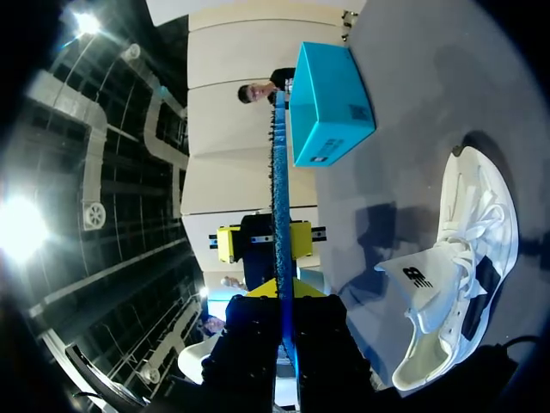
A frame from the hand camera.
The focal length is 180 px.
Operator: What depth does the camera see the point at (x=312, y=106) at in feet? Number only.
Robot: 2
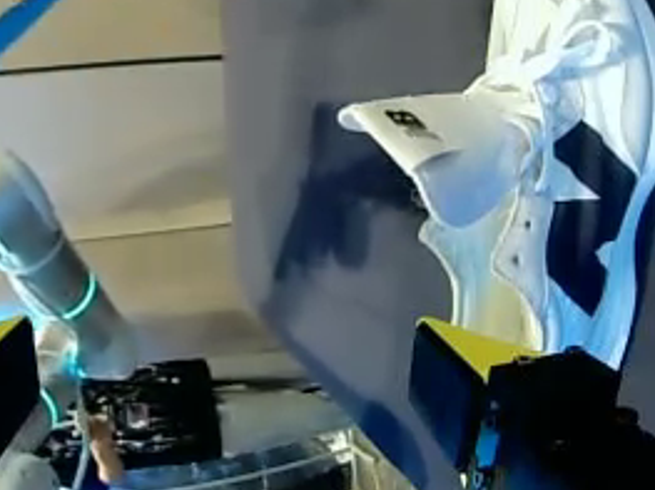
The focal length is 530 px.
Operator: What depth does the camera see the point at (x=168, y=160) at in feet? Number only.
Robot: 6
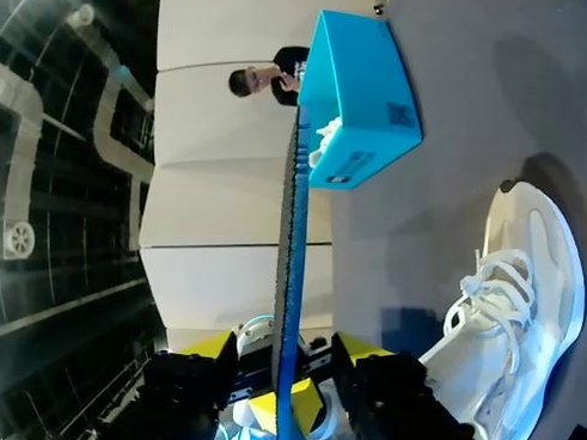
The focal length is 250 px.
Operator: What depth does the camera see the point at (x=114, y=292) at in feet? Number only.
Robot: 15
